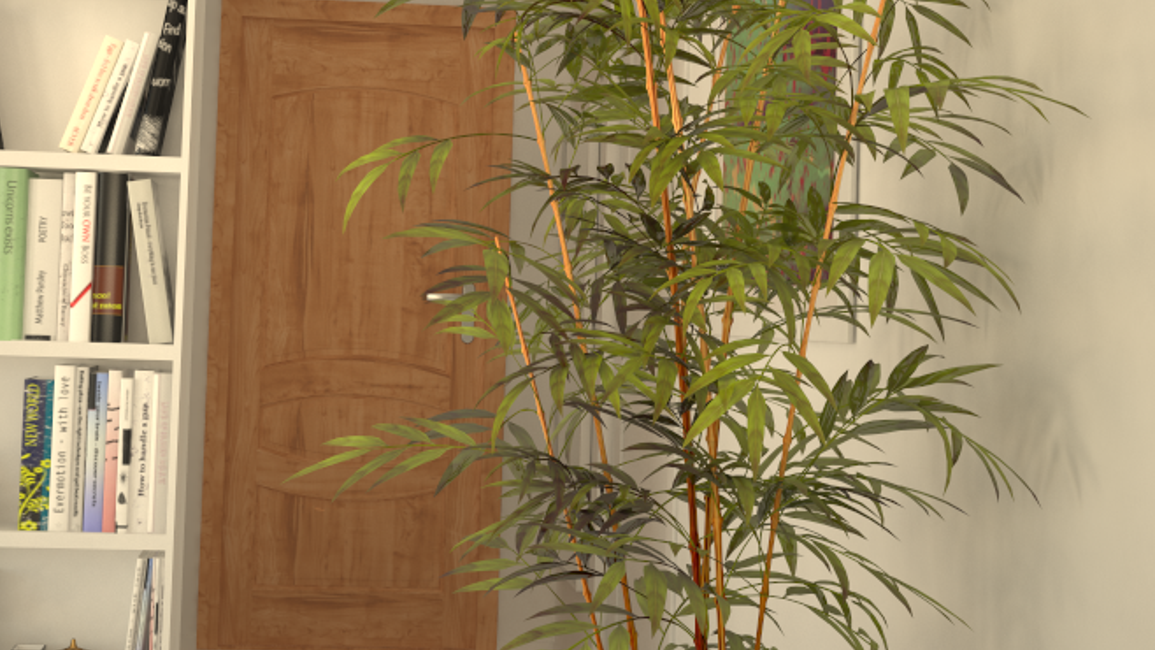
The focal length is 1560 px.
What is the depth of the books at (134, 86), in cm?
307.9
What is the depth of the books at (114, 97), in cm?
305.3
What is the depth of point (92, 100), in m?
2.99
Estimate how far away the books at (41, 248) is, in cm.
304.8
